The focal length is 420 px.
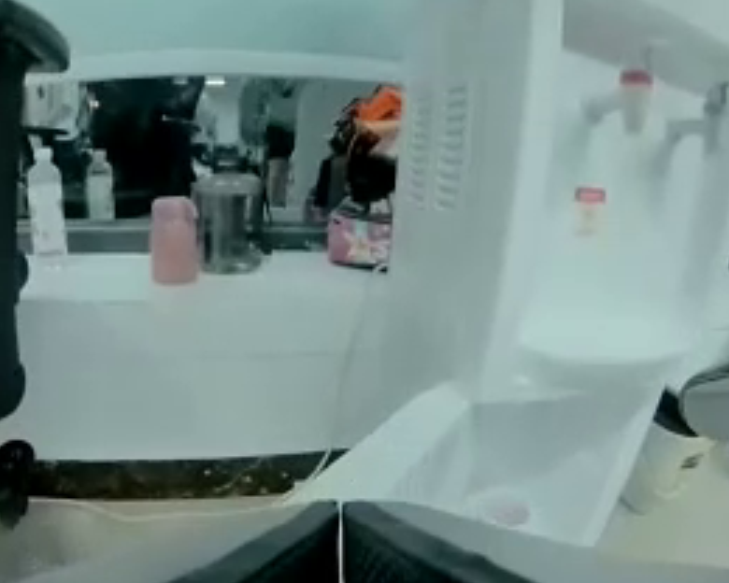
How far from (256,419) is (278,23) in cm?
77.0

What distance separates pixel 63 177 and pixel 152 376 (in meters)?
0.651

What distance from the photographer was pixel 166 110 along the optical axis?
863 mm

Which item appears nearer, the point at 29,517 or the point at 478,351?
the point at 478,351

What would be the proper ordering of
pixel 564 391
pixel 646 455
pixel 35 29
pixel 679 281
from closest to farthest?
pixel 35 29 → pixel 564 391 → pixel 679 281 → pixel 646 455

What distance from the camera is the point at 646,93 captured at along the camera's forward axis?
0.894 feet

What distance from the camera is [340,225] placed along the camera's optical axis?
2.411 feet

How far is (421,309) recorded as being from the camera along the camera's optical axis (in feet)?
1.519

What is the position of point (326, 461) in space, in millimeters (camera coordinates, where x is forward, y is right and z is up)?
(708, -64, -298)

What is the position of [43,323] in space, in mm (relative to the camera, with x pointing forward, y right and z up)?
(516, -463, -45)

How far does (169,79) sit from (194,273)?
0.449m

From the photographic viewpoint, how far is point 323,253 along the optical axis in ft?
2.821

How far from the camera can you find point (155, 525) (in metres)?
0.590

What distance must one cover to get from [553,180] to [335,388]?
18.58 inches

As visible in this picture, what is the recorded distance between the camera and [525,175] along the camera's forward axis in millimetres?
290

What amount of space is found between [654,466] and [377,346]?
564mm

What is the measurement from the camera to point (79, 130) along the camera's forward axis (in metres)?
0.833

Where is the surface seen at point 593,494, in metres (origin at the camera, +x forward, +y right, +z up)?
(0.512, 0.315, -0.275)

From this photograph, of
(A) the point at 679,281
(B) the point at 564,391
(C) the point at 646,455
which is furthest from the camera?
(C) the point at 646,455

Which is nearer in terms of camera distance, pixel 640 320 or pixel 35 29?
pixel 35 29

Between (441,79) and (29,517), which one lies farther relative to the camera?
(29,517)

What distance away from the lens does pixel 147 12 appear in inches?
27.42

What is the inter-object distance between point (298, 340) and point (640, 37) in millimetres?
555
